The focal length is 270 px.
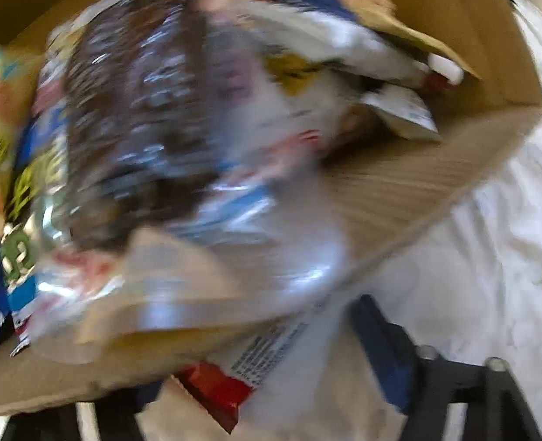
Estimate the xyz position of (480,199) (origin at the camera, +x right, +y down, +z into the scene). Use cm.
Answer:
(12.4, -1.3, 12.3)

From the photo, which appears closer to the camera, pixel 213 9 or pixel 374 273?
pixel 213 9

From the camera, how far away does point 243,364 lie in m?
0.096

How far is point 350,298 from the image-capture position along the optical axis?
115 millimetres

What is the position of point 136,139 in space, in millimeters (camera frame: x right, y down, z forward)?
(-33, -20, 59)

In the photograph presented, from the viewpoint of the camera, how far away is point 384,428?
95 millimetres

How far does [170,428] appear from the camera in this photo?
0.097 meters

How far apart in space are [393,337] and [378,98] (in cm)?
8.1

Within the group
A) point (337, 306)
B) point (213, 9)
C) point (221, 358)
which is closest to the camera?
point (213, 9)

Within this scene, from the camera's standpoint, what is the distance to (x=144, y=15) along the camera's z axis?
65 millimetres

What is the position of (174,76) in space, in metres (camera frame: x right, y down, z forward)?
(-0.026, -0.040, 0.063)

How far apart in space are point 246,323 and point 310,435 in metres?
0.104

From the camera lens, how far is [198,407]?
10.1cm

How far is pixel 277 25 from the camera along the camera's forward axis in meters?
0.067

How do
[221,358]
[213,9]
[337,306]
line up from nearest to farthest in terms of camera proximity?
[213,9] < [221,358] < [337,306]

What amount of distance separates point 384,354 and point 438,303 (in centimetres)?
6.1

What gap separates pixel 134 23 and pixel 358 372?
0.168 m

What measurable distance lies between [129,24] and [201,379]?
13.4cm

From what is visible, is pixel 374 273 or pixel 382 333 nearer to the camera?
pixel 382 333

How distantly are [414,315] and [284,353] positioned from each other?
0.213 ft

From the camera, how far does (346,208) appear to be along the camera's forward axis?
0.062 meters

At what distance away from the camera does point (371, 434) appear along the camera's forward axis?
0.095 metres

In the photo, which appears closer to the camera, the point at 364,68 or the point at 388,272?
the point at 364,68
